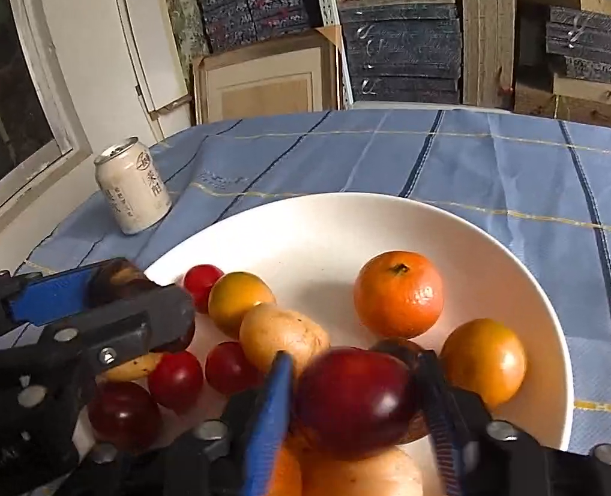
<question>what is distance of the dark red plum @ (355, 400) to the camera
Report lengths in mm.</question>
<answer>Somewhere near 96 mm.</answer>
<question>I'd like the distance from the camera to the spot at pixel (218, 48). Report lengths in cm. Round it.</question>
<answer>It's about 140 cm away.</answer>
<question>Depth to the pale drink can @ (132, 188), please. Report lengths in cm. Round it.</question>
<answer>Looks like 33 cm.</answer>
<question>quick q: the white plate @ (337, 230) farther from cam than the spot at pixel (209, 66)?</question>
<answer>No.</answer>
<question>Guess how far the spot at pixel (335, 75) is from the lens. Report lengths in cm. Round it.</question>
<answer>110 cm or so.</answer>
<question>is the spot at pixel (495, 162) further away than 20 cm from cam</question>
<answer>Yes.</answer>
